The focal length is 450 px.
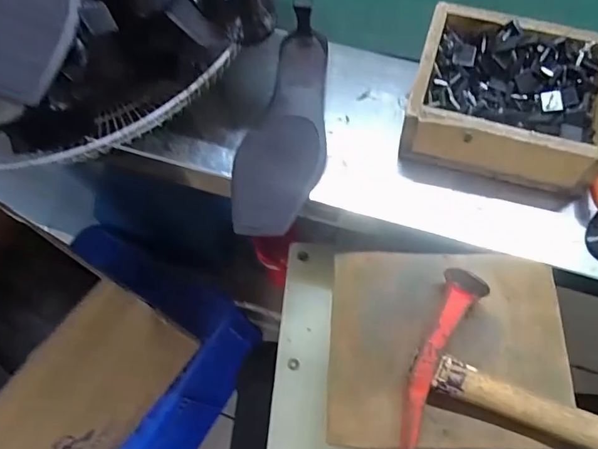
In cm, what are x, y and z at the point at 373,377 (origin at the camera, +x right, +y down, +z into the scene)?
(5.8, 11.8, 33.3)

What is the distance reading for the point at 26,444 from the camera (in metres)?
0.58

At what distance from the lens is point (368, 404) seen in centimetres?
32.3

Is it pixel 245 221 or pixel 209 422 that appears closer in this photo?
pixel 245 221

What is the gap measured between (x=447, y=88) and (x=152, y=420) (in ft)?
2.52

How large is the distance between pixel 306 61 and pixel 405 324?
306mm

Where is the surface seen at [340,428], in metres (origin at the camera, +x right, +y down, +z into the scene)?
(0.031, 0.151, 0.318)

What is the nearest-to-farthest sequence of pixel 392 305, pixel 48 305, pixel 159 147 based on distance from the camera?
pixel 392 305 → pixel 159 147 → pixel 48 305

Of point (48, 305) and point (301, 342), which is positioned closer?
point (301, 342)

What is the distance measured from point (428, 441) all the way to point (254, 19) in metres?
0.37

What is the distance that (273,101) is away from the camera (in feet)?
1.54

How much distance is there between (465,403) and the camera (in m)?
0.30

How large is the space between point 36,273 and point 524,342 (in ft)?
2.14

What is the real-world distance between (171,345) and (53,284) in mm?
208

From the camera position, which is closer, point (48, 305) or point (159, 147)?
point (159, 147)

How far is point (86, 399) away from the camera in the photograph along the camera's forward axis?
65.6 cm

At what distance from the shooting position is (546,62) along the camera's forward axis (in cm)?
42.5

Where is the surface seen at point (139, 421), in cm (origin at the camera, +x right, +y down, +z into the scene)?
(-28.8, 36.0, 82.7)

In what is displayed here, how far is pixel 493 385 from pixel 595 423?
77 mm

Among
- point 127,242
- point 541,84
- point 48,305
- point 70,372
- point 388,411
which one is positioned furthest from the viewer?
point 127,242

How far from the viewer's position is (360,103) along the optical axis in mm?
480

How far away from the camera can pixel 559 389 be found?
0.31 metres

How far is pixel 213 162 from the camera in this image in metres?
0.47
